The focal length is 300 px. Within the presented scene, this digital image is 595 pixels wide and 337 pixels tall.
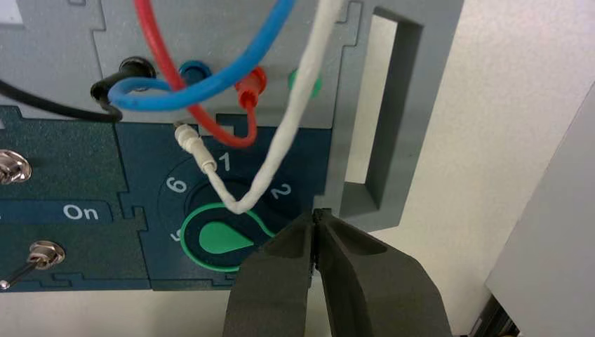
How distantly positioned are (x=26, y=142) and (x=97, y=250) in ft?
0.22

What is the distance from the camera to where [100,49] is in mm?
118

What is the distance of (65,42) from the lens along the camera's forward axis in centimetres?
11.6

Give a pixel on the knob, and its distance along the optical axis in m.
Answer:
(216, 239), 0.141 m

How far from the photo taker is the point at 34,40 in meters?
0.12

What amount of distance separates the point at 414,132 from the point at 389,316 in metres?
0.10

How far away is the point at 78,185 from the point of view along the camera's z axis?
14.5 centimetres

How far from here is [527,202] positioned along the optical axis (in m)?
0.29

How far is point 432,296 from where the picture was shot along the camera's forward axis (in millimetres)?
71

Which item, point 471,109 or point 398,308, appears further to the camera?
point 471,109

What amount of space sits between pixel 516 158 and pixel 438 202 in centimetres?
7.6

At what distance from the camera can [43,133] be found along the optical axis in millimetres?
132

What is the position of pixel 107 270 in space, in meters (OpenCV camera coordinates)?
(-0.110, 0.060, 0.172)

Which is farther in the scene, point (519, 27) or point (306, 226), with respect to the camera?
point (519, 27)

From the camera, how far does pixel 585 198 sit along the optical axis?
0.779 feet

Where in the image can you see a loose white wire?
(281, 133)

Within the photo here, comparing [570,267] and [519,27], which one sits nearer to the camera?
[519,27]

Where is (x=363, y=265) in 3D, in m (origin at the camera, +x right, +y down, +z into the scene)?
(0.018, 0.027, 0.082)

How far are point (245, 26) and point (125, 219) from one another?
115 millimetres
